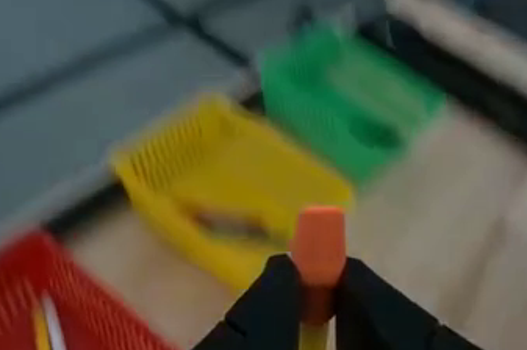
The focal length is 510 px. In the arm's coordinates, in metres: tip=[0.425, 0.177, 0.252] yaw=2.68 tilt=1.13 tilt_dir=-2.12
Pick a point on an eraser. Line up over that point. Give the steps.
Eraser: pixel (318, 246)
Going straight down, the gripper lands at: (323, 288)
Error right in the picture ≈ -0.005 m
Error up in the picture ≈ 0.001 m
Picture right, in the arm's axes = (cos(yaw), sin(yaw)) = (cos(2.68), sin(2.68)) = (-0.895, 0.445)
Picture up, in the arm's axes = (-sin(yaw), cos(yaw)) = (-0.445, -0.895)
Move = error right · picture right + error up · picture up = -0.005 · (-0.895, 0.445) + 0.001 · (-0.445, -0.895) = (0.004, -0.003) m
Goal = tip + move = (0.425, 0.177) + (0.004, -0.003) = (0.429, 0.174) m
Length of the move = √(0.004² + (-0.003)²) = 0.005 m
Lined up to begin with (within 0.02 m)? 0.005 < 0.02, so yes
